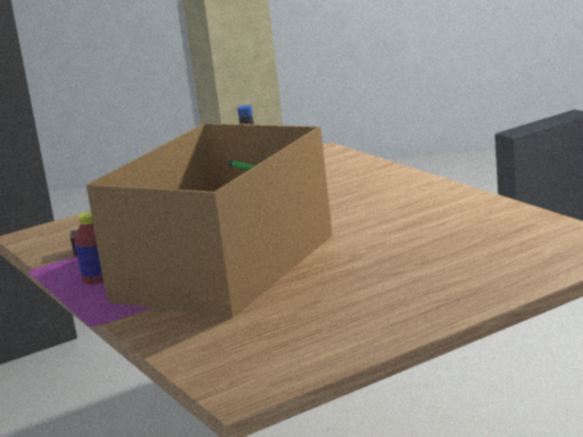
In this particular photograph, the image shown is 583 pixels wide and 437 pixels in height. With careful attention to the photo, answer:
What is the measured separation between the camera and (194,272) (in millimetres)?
1842

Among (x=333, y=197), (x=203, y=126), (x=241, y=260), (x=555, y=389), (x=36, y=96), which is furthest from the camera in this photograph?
(x=36, y=96)

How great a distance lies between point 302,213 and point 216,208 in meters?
0.295

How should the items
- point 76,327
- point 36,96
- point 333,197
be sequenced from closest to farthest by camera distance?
1. point 333,197
2. point 76,327
3. point 36,96

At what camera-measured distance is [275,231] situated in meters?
1.947

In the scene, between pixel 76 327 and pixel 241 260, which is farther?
pixel 76 327

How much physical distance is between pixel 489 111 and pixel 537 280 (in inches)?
111.80

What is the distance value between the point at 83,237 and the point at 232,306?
1.172ft

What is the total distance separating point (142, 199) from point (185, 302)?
0.622ft

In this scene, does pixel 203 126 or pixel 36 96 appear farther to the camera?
pixel 36 96

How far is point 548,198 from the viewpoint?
354.9 cm

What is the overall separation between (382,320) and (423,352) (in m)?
0.119

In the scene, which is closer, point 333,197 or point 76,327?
point 333,197

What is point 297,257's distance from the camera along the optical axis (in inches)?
79.73

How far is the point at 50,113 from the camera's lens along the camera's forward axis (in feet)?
15.371

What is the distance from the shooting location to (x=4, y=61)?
3.013 m

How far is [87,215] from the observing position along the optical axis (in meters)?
2.032

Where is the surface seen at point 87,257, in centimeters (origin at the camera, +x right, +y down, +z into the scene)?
(-37.3, 7.1, 203.1)

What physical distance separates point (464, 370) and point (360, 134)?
6.363 feet

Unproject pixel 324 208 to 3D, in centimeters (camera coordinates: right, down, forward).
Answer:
(6.3, -1.8, 211.0)

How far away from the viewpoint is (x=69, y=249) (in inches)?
88.24

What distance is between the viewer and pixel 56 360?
3.199 meters

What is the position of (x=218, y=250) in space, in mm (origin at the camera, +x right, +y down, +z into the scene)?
(-119, 53, 1802)
